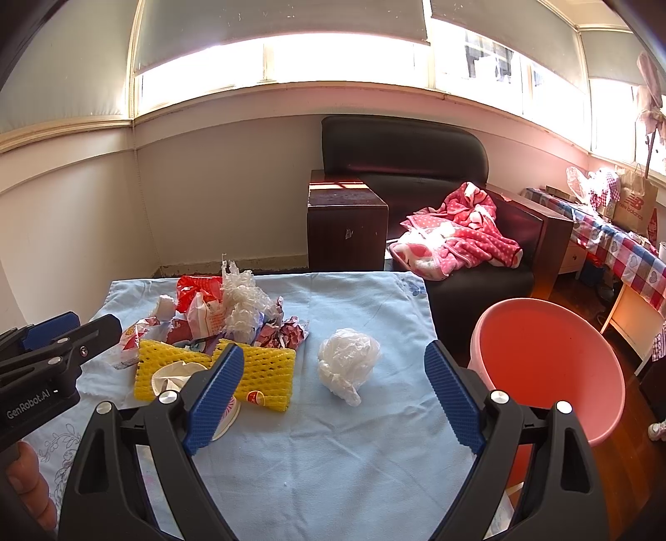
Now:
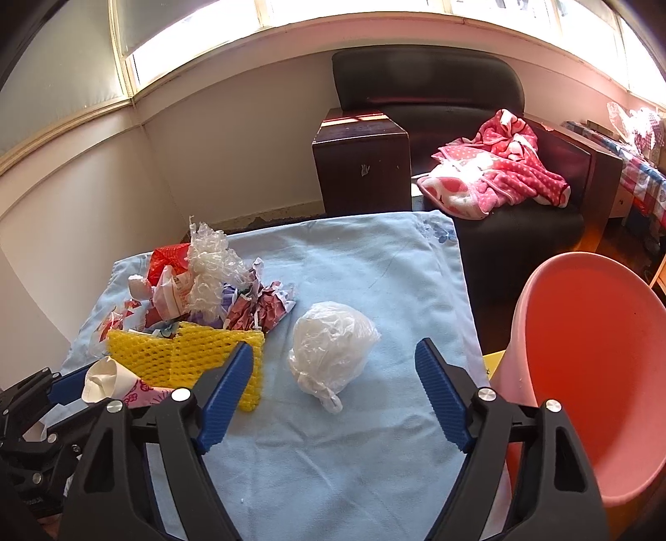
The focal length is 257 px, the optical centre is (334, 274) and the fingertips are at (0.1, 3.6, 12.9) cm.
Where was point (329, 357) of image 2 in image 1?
[355, 362]
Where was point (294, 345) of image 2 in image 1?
[325, 357]
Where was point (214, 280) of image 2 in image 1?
[252, 308]
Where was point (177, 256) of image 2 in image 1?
[208, 285]
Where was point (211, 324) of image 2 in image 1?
[246, 343]
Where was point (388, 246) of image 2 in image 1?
[376, 297]
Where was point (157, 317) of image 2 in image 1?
[183, 335]
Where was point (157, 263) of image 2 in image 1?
[188, 288]
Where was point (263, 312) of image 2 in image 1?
[287, 338]
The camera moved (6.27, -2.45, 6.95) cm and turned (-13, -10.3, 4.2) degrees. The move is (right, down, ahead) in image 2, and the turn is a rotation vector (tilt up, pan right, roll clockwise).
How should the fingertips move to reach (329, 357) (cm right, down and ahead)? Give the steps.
Same point in image 1: (355, 362)
Lens distortion: small
With the camera's turn undone = (355, 362) rotated by (13, 10.3, -4.2) degrees = (405, 299)
Parallax in x = 405 - 329 = 76 px
Pixels from centre = 405 - 334 = 71 px
Depth = (focal length * move right - pixels from centre * move ahead) / parallax = (257 * 6.27 - 71 * 6.95) / 76 = (1611.39 - 493.45) / 76 = 1117.94 / 76 = 14.7 cm
Right of the camera ≈ -0.3 cm
Down from the camera ≈ 4.9 cm
Offset = (right, down, depth) - fingertips = (-0.3, 4.9, 14.7) - (0.1, 3.6, 12.9) = (-0.4, 1.3, 1.8) cm
Between the fingers? maybe
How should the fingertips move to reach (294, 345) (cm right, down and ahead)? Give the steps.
Same point in image 1: (325, 357)
Lens distortion: small
With the camera's turn undone = (325, 357) rotated by (13, 10.3, -4.2) degrees = (375, 295)
Parallax in x = 375 - 294 = 81 px
Pixels from centre = 375 - 334 = 41 px
Depth = (focal length * move right - pixels from centre * move ahead) / parallax = (257 * 6.27 - 41 * 6.95) / 81 = (1611.39 - 284.95) / 81 = 1326.44 / 81 = 16.4 cm
Right of the camera ≈ -2.6 cm
Down from the camera ≈ 4.7 cm
Offset = (right, down, depth) - fingertips = (-2.6, 4.7, 16.4) - (0.1, 3.6, 12.9) = (-2.7, 1.1, 3.5) cm
Between the fingers? no
